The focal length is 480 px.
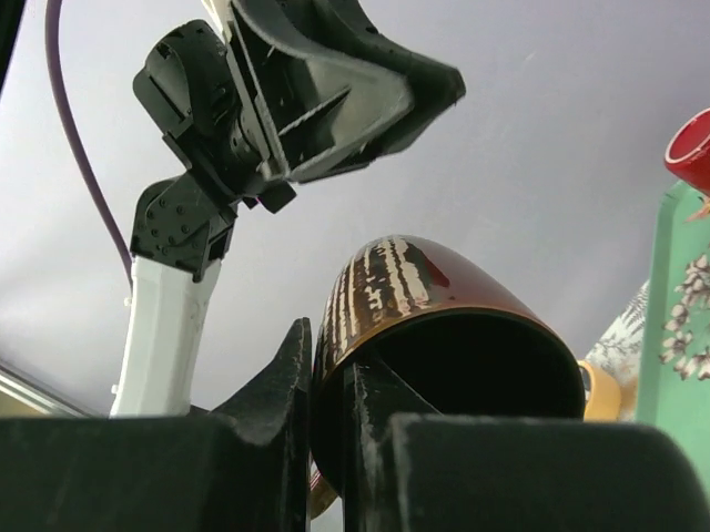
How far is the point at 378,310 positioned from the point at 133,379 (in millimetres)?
335

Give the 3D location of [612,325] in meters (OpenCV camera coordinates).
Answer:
(0.338, 0.078, 0.643)

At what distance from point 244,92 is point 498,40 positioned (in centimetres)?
48.2

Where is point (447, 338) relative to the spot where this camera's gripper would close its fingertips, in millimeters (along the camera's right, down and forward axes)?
(37, 3, 2)

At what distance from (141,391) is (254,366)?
0.403 m

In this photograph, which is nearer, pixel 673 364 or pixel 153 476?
pixel 153 476

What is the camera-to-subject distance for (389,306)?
11.5cm

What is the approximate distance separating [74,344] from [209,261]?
55.4cm

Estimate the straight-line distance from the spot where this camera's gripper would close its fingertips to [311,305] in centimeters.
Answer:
59.7

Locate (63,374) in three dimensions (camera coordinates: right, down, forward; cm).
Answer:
(-49.8, 18.5, 78.9)

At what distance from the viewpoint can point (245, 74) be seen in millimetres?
237

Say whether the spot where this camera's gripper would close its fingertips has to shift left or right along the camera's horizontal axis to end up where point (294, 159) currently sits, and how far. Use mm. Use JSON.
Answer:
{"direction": "left", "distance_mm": 21}

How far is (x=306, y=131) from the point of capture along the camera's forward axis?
22.4 centimetres

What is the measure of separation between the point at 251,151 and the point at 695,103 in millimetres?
602

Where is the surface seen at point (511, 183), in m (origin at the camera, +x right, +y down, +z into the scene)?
(0.214, -0.113, 0.668)

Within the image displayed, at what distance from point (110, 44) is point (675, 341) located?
774mm

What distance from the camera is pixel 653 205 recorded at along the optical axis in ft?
2.173

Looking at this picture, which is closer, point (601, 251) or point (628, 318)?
point (628, 318)

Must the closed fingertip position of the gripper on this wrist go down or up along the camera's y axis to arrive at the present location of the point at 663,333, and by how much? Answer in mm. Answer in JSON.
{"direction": "down", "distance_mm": 55}

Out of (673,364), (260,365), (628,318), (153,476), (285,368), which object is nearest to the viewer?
(153,476)

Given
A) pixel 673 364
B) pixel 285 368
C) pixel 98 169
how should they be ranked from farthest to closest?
pixel 98 169 → pixel 673 364 → pixel 285 368

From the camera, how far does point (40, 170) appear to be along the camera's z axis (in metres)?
0.679

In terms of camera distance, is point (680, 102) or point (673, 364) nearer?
point (673, 364)

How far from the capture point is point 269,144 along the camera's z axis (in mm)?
237

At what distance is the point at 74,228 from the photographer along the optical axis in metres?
0.707

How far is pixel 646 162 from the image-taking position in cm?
64.8

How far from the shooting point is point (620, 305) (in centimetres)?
69.8
